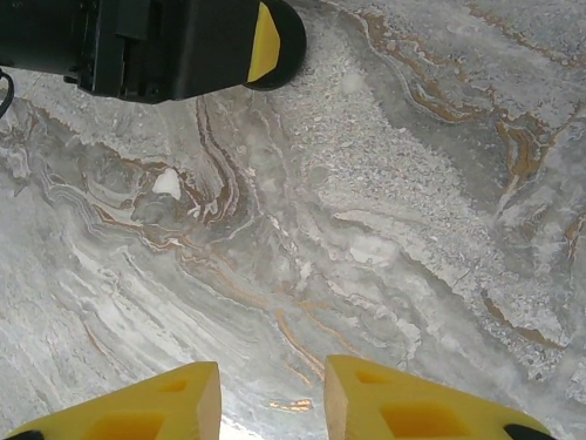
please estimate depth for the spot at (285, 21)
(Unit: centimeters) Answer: The depth is 23.7 cm.
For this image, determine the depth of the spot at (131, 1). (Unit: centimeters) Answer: Its depth is about 16.0 cm.
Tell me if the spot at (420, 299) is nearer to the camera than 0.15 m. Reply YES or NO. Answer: NO
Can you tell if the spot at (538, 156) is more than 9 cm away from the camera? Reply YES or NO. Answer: YES
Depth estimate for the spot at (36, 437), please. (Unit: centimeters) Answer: The camera is 6.2 cm from the spot at (36, 437).
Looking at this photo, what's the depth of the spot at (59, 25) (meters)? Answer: 0.157 m.
